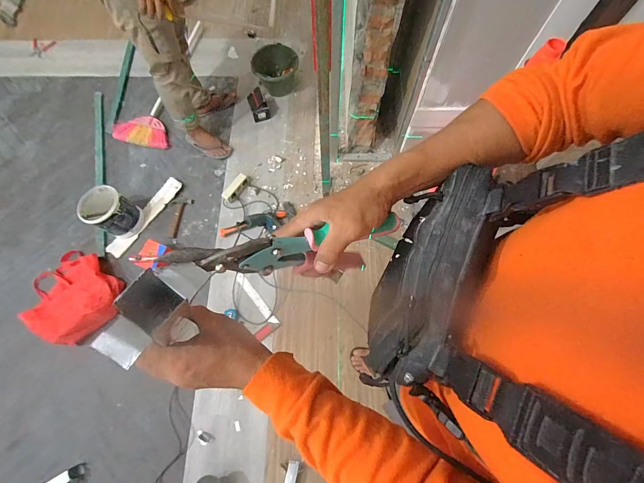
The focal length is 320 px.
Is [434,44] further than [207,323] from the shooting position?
Yes

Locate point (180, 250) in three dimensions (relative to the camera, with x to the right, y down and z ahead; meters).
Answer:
(-0.127, 0.008, 0.283)

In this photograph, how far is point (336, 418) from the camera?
32.7 cm

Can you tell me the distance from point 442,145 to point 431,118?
114.3 centimetres

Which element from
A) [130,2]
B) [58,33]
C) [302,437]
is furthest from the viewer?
[58,33]

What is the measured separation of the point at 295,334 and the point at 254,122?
112.4 centimetres

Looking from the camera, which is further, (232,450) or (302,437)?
(232,450)

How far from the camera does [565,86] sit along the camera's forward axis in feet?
1.02

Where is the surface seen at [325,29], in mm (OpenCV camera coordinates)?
(8, -505, 752)

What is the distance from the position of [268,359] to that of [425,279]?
0.19m

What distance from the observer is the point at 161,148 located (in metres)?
1.65

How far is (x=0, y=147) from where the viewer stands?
1654mm

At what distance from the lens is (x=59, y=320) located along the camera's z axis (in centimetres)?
132.8

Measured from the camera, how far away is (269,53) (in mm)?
1724

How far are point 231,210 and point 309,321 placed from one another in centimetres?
65.6

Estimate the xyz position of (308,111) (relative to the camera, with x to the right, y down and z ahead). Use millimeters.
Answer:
(-76, -736, 1783)

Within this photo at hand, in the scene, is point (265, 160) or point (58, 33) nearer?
point (265, 160)

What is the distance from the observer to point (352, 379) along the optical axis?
4.313 feet

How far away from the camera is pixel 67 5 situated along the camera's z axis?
6.184ft

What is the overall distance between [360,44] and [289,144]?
65.9 cm

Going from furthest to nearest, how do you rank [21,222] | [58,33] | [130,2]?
1. [58,33]
2. [21,222]
3. [130,2]

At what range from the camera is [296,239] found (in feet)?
1.05

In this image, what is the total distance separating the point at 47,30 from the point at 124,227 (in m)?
1.57
